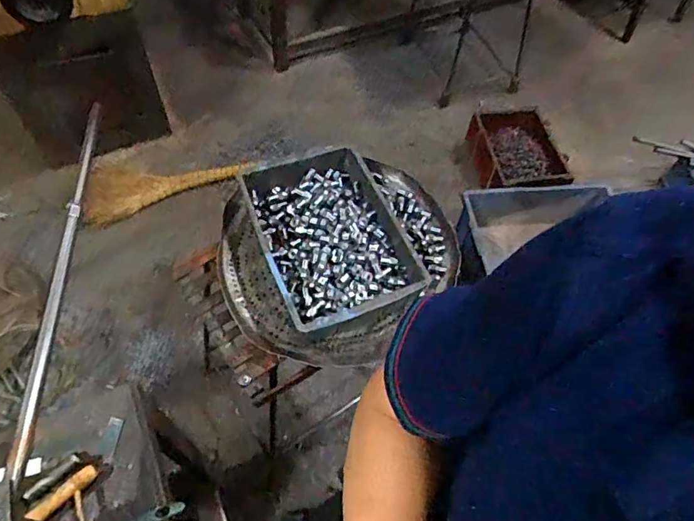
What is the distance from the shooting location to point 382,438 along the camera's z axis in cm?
36.7

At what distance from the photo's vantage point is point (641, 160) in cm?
197.0

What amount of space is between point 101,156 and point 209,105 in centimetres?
52.0

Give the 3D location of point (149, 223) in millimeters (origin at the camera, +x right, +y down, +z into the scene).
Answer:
(-693, -129, 1688)

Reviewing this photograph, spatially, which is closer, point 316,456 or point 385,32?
point 316,456

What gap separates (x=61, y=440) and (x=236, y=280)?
311 millimetres

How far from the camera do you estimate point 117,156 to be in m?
1.759

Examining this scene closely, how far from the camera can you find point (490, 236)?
1.735 m

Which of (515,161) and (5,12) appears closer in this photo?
(5,12)

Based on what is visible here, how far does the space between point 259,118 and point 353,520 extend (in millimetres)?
1965

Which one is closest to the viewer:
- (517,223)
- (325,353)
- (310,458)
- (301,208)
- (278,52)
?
(325,353)

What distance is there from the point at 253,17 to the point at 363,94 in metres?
0.635

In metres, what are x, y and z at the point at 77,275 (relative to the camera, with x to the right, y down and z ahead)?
(-0.900, 0.051, 1.601)

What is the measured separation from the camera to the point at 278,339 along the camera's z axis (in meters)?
0.721

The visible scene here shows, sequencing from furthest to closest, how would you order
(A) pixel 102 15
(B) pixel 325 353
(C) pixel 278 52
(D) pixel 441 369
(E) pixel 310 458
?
(C) pixel 278 52
(A) pixel 102 15
(E) pixel 310 458
(B) pixel 325 353
(D) pixel 441 369

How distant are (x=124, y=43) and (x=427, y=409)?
161.3 cm

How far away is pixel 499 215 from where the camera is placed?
166.0 centimetres

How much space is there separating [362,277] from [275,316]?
149 millimetres

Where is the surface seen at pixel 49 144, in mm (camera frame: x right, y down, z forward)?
(-1025, -398, 1647)

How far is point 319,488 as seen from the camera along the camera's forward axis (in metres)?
1.265

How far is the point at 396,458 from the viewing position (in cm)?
35.3

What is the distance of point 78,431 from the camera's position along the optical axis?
0.580 metres
